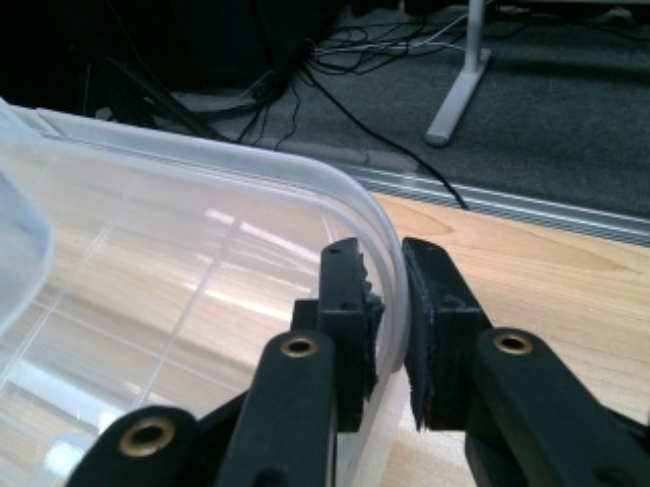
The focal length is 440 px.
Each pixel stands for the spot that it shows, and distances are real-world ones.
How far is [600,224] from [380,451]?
1060 mm

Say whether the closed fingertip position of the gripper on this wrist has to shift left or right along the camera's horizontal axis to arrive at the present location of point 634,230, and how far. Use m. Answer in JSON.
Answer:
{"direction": "right", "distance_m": 0.714}

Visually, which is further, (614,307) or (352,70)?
(352,70)

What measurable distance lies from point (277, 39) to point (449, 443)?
1506 millimetres

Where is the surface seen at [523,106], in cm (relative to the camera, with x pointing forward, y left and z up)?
(132.3, -60.8, 42.0)

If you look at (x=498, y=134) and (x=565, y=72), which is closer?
(x=498, y=134)

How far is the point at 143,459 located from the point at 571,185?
4.134 feet

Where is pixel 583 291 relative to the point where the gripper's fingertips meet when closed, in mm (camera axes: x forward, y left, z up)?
(107, -118, -18)

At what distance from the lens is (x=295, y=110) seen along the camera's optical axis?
1.527 metres

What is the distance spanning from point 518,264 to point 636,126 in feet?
4.170

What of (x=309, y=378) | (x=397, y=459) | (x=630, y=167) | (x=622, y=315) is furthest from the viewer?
(x=630, y=167)

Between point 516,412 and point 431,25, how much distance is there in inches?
74.57

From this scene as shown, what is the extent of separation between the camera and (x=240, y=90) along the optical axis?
5.222ft

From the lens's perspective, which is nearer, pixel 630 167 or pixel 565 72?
pixel 630 167

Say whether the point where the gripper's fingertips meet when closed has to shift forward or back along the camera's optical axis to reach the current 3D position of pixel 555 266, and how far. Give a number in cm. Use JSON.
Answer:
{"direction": "forward", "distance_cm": 11.9}

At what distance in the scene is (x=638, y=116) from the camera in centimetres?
121.0

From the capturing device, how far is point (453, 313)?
0.244 feet

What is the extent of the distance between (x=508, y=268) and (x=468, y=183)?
998 millimetres

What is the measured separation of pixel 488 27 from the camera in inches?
64.09

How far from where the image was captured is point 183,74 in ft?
5.084

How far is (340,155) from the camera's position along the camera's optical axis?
4.397ft

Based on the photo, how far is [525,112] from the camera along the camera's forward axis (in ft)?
4.280

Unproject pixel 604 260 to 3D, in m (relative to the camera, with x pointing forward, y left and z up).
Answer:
(0.228, -0.149, -0.009)

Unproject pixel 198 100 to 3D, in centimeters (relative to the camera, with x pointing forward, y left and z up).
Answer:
(163.2, 46.2, 52.3)

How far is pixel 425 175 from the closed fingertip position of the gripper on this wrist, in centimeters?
115.4

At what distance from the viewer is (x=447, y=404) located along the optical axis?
0.255 ft

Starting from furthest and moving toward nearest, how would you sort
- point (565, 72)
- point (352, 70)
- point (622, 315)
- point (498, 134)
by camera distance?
point (352, 70) → point (565, 72) → point (498, 134) → point (622, 315)
